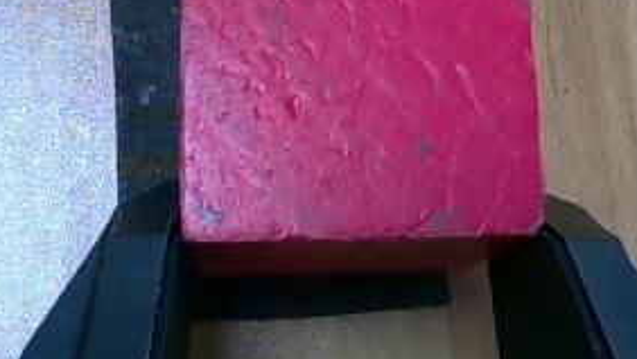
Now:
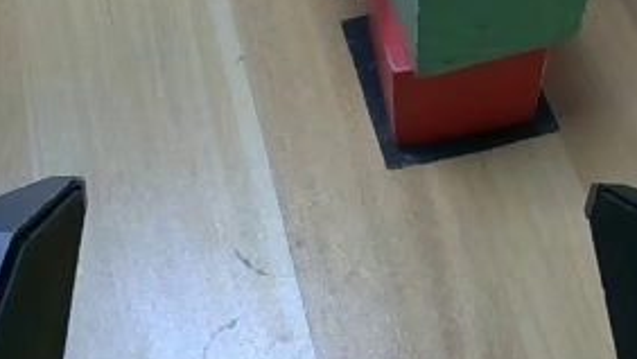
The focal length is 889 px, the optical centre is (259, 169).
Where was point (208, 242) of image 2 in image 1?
out of view
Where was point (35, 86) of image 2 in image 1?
out of view
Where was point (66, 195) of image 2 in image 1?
on the gripper
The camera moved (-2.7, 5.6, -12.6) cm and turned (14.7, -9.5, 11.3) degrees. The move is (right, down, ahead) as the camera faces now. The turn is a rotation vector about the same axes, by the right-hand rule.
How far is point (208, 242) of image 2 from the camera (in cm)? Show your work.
Match in image 1: out of view, so can't triangulate
Depth by eye: about 24.6 cm
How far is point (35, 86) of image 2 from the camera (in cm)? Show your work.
Match in image 1: out of view, so can't triangulate
Depth by eye: about 27.9 cm
